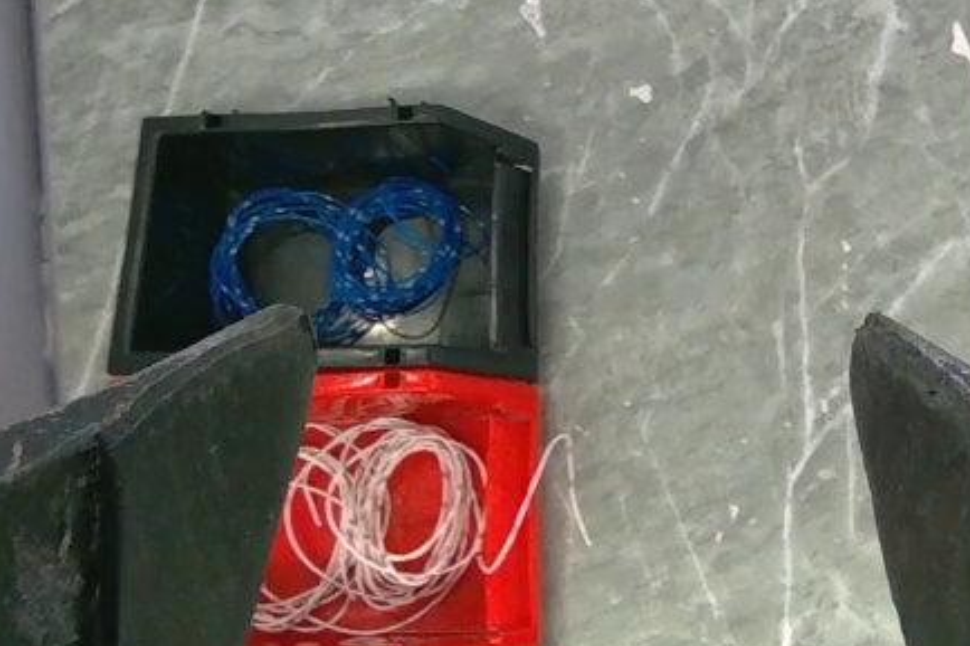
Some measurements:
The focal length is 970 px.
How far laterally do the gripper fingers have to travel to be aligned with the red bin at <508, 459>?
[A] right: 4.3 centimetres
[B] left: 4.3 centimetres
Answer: B
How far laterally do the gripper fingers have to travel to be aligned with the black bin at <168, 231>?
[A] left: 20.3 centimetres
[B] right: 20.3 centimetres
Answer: A
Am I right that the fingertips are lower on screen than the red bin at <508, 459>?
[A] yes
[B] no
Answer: B
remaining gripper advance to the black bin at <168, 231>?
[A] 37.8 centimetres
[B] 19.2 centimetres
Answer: B
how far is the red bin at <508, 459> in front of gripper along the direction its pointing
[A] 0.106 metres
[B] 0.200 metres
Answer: A
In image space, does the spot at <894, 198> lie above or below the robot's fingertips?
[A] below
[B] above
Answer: B
